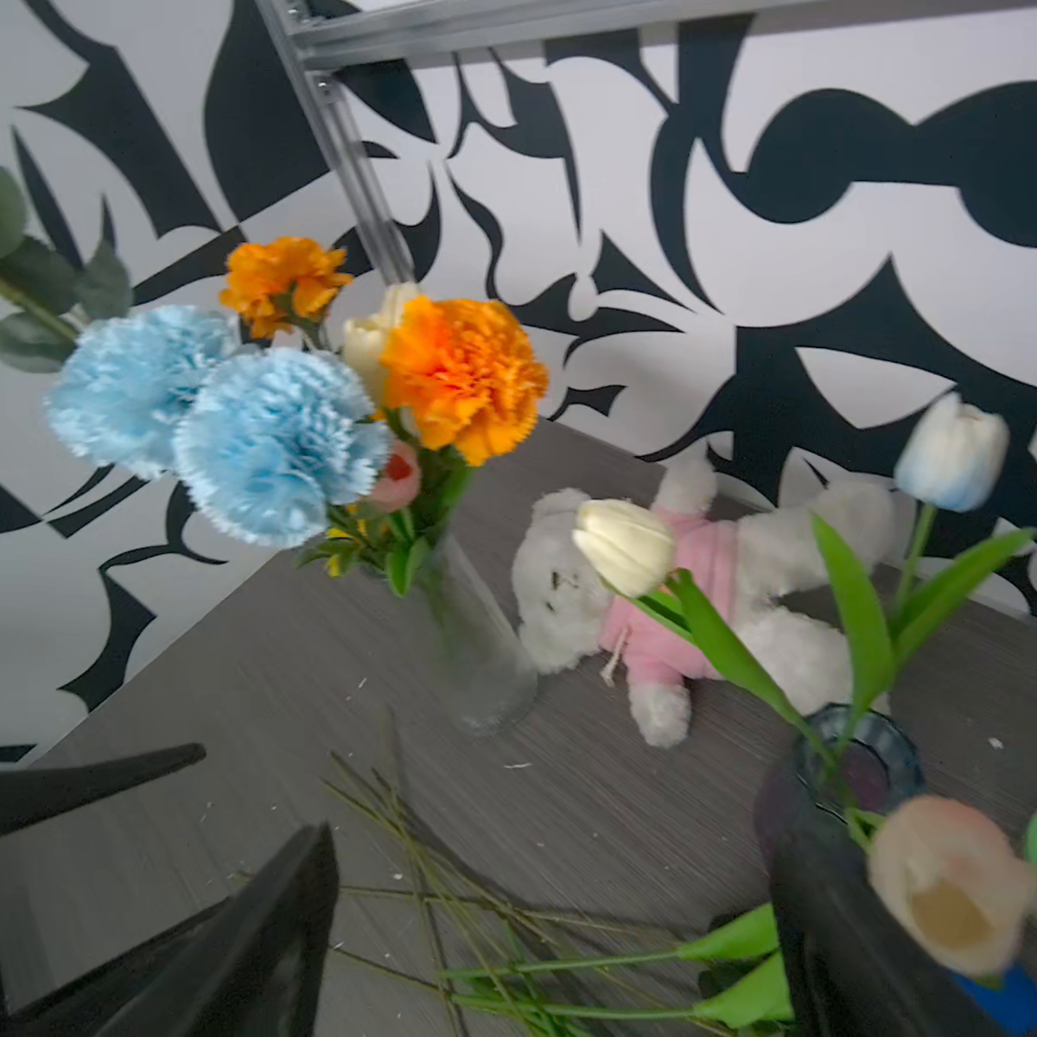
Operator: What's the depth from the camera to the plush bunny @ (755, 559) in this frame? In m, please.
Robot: roughly 0.450 m
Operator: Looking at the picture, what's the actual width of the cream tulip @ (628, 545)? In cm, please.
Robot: roughly 4.3 cm
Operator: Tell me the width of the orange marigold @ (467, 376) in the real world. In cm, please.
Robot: roughly 6.7 cm
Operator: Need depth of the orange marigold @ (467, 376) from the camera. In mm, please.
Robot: roughly 245 mm
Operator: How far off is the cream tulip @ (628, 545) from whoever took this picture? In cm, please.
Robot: roughly 23.5 cm
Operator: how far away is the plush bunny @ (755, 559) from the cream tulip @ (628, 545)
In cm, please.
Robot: roughly 24.6 cm
